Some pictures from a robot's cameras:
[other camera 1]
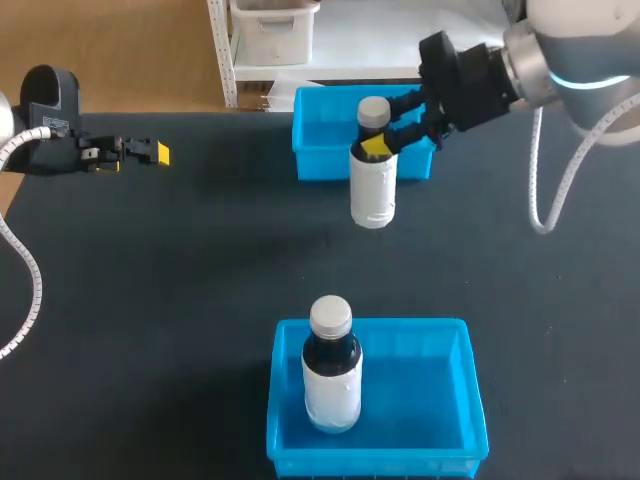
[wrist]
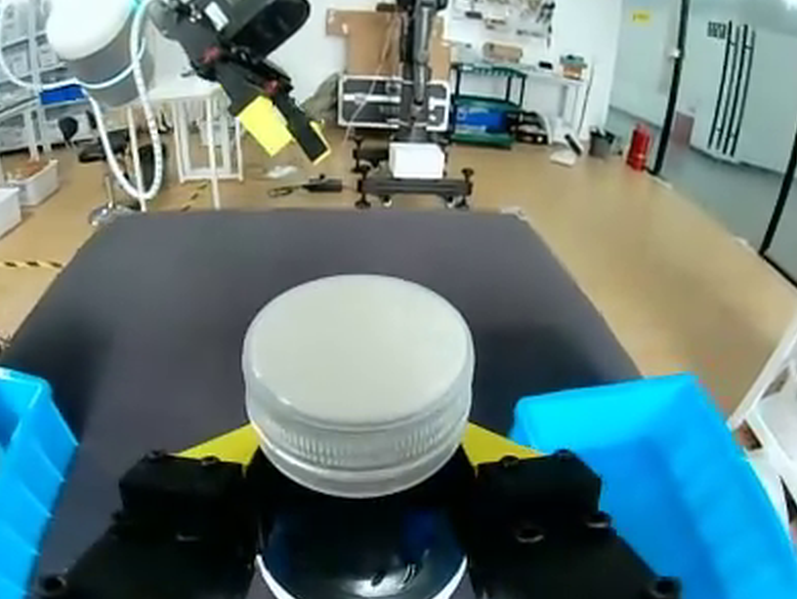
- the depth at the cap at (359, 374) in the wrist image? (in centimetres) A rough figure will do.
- About 7 cm.
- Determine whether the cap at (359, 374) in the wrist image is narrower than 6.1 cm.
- Yep.
